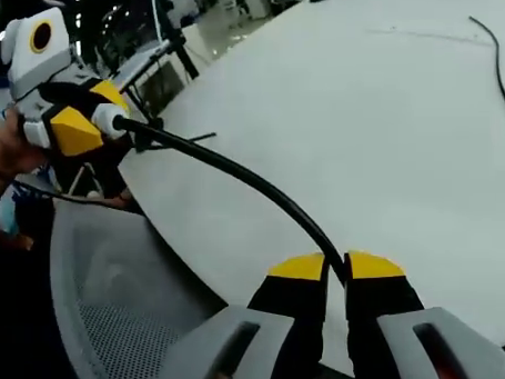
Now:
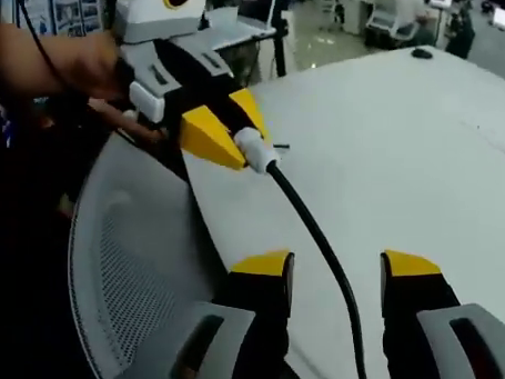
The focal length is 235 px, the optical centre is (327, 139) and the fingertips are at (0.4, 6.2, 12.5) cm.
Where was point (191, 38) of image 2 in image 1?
[66, 70]
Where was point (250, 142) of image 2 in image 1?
[101, 114]
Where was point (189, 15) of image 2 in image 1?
[57, 51]
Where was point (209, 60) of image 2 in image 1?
[78, 77]
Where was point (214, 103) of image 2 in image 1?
[76, 101]
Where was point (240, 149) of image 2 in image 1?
[95, 124]
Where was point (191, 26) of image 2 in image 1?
[63, 60]
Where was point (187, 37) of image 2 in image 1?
[62, 71]
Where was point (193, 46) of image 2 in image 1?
[67, 74]
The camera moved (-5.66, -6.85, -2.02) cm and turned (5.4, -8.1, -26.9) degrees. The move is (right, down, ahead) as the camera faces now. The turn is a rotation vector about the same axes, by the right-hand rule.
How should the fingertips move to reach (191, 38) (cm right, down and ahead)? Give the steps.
Same point in image 1: (66, 70)
Lens distortion: too large to triangulate
Depth by eye: about 15.8 cm
Right of the camera: about -11.3 cm
Down from the camera: about -8.4 cm
Offset = (right, down, depth) - fingertips = (-11.3, -8.4, 15.8) - (0.4, 6.2, 12.5) = (-11.7, -14.6, 3.3) cm
Between the fingers? no
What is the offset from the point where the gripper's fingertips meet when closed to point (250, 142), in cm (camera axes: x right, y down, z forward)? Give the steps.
Same point in image 1: (101, 114)
Lens distortion: too large to triangulate
Depth by eye: about 13.2 cm
Right of the camera: about -4.5 cm
Down from the camera: about 0.2 cm
Offset = (right, down, depth) - fingertips = (-4.5, 0.2, 13.2) - (0.4, 6.2, 12.5) = (-4.9, -6.0, 0.7) cm
Between the fingers? no
